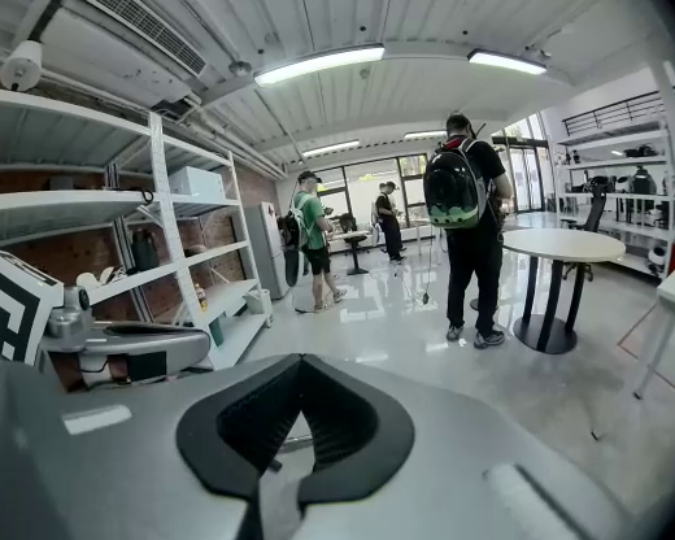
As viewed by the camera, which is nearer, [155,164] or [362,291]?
[155,164]

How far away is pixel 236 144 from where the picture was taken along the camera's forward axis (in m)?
2.40

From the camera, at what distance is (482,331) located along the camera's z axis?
1216 mm

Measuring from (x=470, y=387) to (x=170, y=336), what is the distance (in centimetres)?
138.1

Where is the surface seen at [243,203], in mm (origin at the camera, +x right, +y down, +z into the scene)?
(-1600, -1168, 3020)

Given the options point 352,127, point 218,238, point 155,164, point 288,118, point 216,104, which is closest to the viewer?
point 155,164

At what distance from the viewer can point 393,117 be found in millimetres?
2972

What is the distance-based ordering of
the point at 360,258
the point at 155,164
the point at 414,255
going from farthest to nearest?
the point at 360,258 → the point at 414,255 → the point at 155,164

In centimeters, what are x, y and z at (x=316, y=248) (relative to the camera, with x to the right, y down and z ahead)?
(-23.4, -23.7, 214.1)

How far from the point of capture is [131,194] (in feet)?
1.90

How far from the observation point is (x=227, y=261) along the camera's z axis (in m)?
2.37

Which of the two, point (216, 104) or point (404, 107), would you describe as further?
point (404, 107)

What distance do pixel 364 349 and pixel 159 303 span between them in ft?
5.70

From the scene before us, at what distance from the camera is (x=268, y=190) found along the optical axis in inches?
170.66

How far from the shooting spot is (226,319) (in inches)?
74.40

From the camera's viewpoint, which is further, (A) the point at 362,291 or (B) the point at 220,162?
(A) the point at 362,291

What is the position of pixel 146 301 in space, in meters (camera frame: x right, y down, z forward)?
(-1.382, 0.243, 1.019)

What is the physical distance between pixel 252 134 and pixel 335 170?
2677mm

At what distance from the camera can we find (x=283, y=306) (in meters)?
2.54

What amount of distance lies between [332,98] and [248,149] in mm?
1509

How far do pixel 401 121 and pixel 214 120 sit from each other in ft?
10.06

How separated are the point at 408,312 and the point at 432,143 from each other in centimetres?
504.3

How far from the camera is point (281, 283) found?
278.5cm
